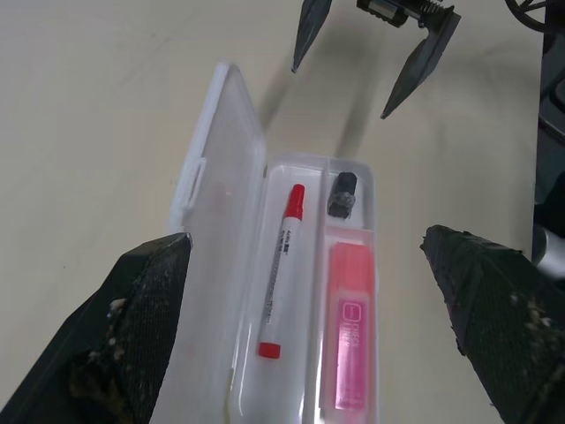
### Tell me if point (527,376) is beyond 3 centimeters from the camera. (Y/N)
Y

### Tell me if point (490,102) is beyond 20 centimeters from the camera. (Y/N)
Y

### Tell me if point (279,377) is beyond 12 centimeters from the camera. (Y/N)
Y

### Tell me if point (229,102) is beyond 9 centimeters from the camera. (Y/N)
Y

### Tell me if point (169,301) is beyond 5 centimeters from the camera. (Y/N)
Y

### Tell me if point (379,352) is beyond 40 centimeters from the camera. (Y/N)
N

